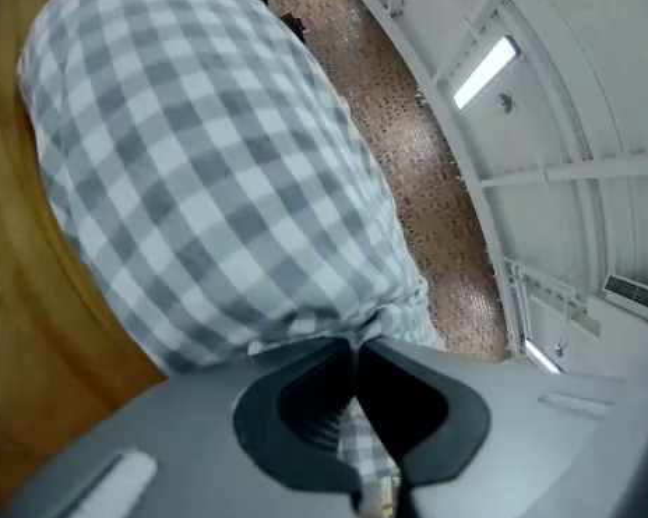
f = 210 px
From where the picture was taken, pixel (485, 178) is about 263 centimeters away.
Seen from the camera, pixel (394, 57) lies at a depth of 230 centimeters.
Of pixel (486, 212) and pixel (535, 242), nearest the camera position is pixel (535, 242).
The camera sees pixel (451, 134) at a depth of 253 centimeters.
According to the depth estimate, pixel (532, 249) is 233 centimeters from the camera.
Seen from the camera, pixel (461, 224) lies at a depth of 290 centimeters.
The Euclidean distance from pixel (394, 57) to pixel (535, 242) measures 360 centimeters.
